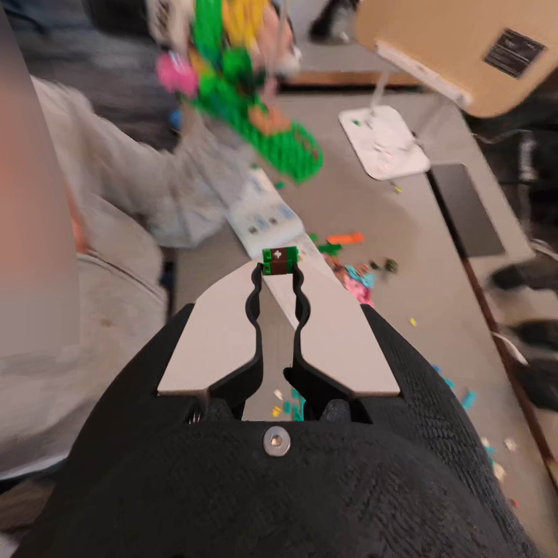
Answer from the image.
Query: How far from the camera would you say the spot at 33,424 is (m)? Answer in JSON.
Result: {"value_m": 0.225}
Query: Measure how far the spot at 277,143 and the spot at 33,424 are from each other. Give it in m. Answer in JSON.
Result: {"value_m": 0.332}
Query: Does the camera see the spot at 475,305 at a greater distance than the spot at 273,34? Answer in JSON.
Result: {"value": true}
Query: I'm wondering how far the spot at 100,356 is from the spot at 475,305. Give it in m. Answer in JSON.
Result: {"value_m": 0.627}
Query: what depth is the spot at 496,443 at
Give it in m. Answer in JSON.
Result: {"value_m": 0.378}
